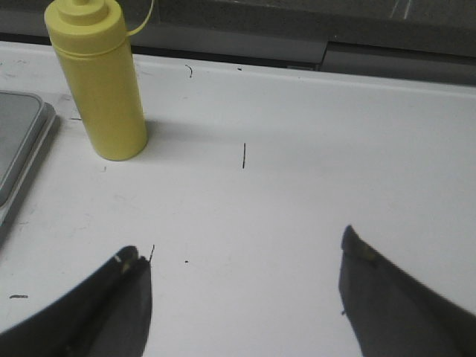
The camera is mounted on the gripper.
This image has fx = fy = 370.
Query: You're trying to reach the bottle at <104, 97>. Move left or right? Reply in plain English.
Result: In the photo, the bottle at <104, 97> is found to the left of the gripper.
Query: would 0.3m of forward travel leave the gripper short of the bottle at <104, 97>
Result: no
